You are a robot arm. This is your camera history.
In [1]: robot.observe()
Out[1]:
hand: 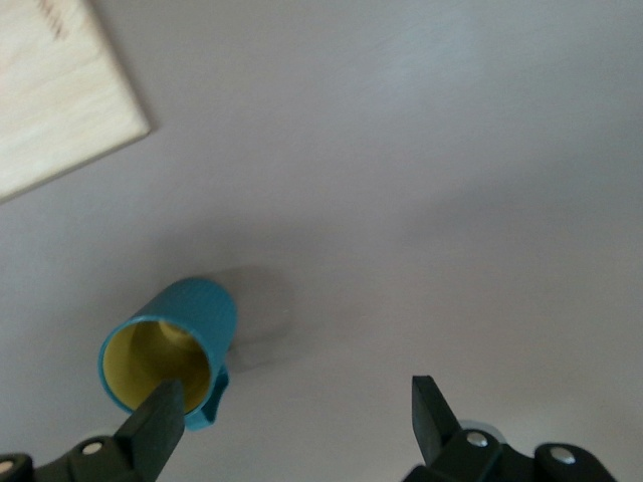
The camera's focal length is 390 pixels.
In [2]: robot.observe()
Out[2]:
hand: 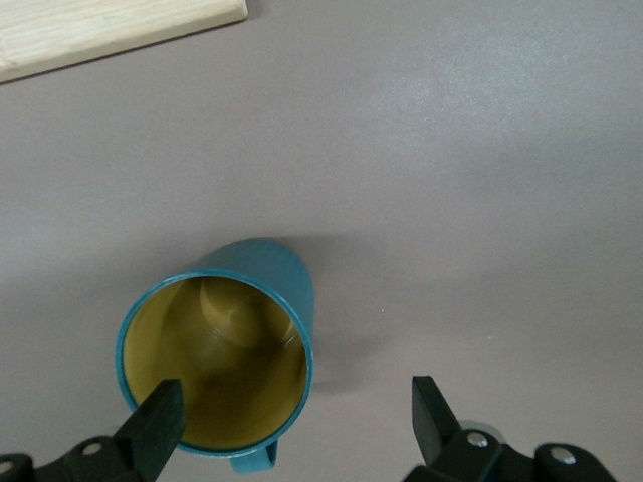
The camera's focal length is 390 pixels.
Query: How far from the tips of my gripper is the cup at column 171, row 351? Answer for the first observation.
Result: That's about 8.7in.
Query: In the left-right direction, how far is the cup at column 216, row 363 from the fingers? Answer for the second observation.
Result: Around 2.0in to the left.
